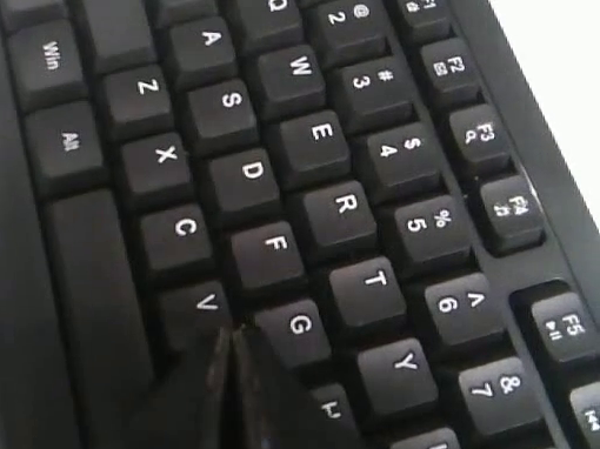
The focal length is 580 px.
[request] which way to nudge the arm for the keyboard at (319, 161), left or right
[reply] right
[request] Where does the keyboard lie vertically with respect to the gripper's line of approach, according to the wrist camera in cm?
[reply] up: 4.3
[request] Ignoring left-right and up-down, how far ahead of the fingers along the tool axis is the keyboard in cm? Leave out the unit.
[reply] 3.3
